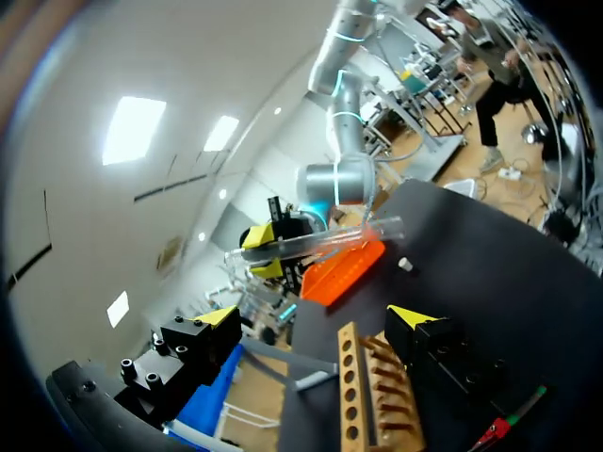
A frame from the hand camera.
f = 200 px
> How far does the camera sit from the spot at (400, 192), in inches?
25.8 inches
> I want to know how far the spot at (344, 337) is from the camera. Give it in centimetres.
30.7 centimetres
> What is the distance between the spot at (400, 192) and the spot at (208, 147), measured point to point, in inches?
116.2 inches
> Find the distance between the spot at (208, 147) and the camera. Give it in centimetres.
257.2 centimetres
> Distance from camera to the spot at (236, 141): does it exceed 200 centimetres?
yes
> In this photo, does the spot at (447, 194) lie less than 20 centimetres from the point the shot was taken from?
no
